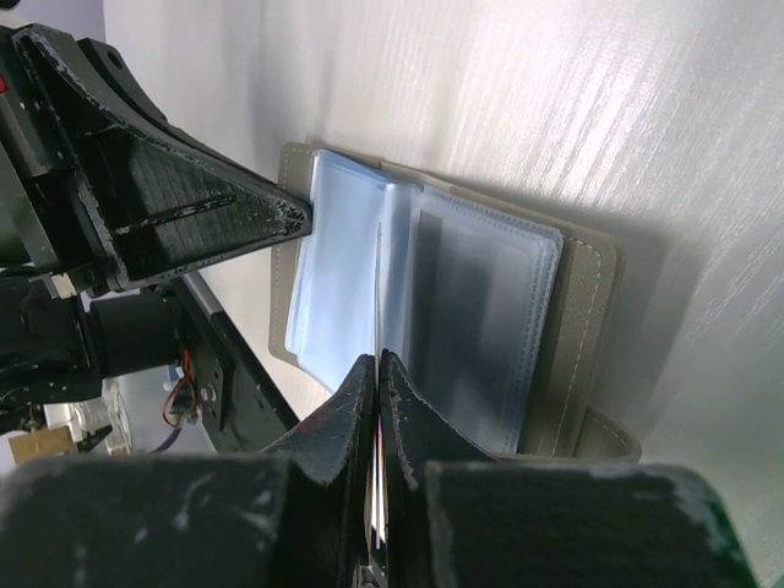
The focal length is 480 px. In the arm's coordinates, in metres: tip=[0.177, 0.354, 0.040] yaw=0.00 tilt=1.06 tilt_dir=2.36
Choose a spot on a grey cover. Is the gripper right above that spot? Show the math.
Grey cover: at (478, 312)
Going straight down, the gripper lands at: (429, 350)
Gap right in the image ~ 0.021 m
Gap up in the image ~ 0.017 m
Image right, in the arm's axes = (cos(yaw), sin(yaw)) = (cos(0.00), sin(0.00)) = (1.000, 0.000)
Image up, in the arm's axes = (-sin(yaw), cos(yaw)) = (0.000, 1.000)
Move = gap right * image right + gap up * image up = 0.021 * (1.000, 0.000) + 0.017 * (0.000, 1.000) = (0.021, 0.017) m
New position = tip + move = (0.177, 0.354) + (0.021, 0.017) = (0.198, 0.371) m
Length of the move = sqrt(0.021**2 + 0.017**2) = 0.027 m
Lined up (within 0.02 m)? 0.027 >= 0.02, so no
